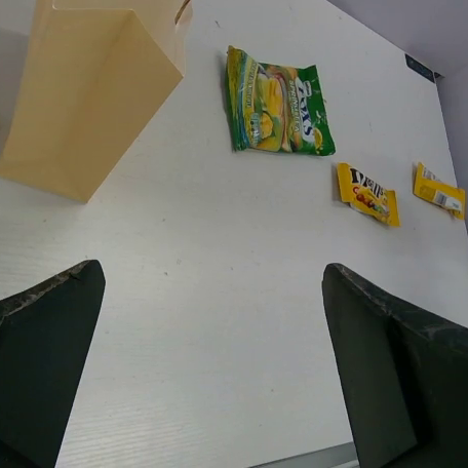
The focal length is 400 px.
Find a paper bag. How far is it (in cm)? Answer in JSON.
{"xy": [106, 57], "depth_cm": 22.4}
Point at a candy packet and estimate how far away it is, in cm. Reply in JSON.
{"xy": [449, 196], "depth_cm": 74.2}
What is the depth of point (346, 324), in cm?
12.0
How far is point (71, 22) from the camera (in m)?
0.196
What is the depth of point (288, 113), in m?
0.529
